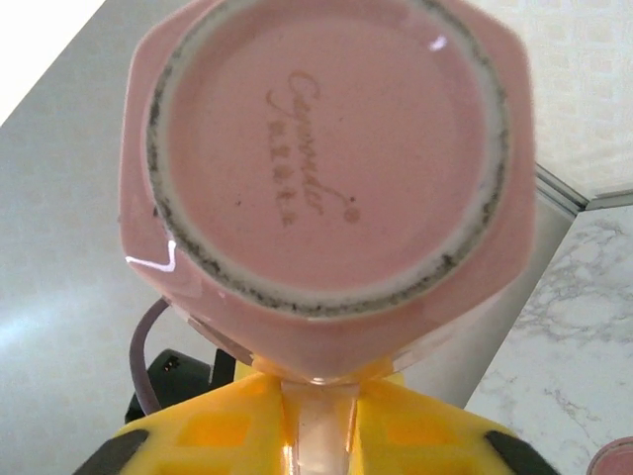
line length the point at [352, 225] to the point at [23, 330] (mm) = 789
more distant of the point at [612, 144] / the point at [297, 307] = point at [612, 144]
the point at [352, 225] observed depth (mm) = 64
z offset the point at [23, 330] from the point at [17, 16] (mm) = 95
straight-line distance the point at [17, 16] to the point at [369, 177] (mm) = 730
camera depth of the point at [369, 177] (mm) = 65
